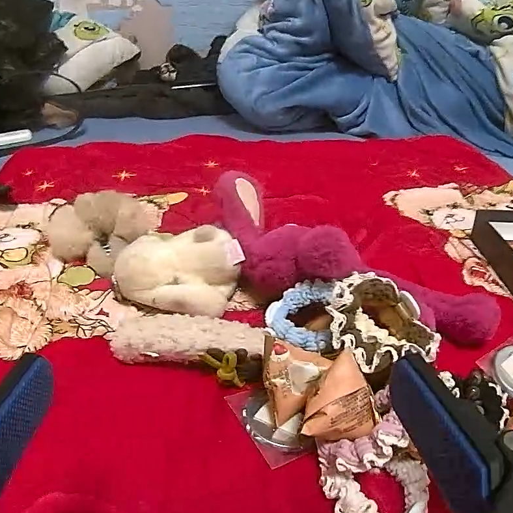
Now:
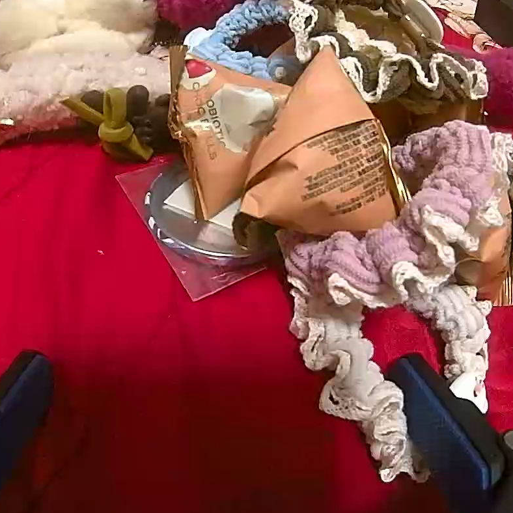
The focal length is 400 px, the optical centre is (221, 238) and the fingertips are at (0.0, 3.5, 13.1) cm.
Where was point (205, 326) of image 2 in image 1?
[277, 483]
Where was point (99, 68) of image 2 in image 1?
[217, 332]
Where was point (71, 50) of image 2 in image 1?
[187, 302]
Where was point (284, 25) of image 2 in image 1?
[326, 304]
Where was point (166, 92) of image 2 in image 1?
[257, 352]
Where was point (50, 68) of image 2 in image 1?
[185, 326]
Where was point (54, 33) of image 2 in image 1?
[171, 282]
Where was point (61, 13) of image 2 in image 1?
[176, 267]
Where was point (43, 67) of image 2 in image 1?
[181, 324]
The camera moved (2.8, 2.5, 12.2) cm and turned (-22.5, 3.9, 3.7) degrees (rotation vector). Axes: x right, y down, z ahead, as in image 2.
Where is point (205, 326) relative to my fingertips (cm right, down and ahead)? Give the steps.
Same point in image 1: (277, 483)
Lens distortion: too large to triangulate
Depth ≈ 11.2 cm
Right of the camera = (x - centre x) * depth / focal length = (205 - 221) * 11.2 / 400 = -0.4 cm
Down from the camera = (y - centre y) * depth / focal length = (326 - 238) * 11.2 / 400 = 2.5 cm
Offset = (right, down, depth) - fingertips = (-0.4, 2.5, 11.2) - (0.0, 3.5, 13.1) = (-0.4, -1.0, -1.9) cm
Between the fingers? maybe
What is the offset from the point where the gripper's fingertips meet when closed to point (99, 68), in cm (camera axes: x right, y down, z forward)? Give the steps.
Same point in image 1: (217, 332)
Lens distortion: too large to triangulate
Depth ≈ 14.0 cm
Right of the camera ≈ -4.7 cm
Down from the camera ≈ -6.6 cm
Offset = (right, down, depth) - fingertips = (-4.7, -6.6, 14.0) - (0.0, 3.5, 13.1) = (-4.7, -10.1, 0.9) cm
Between the fingers? no
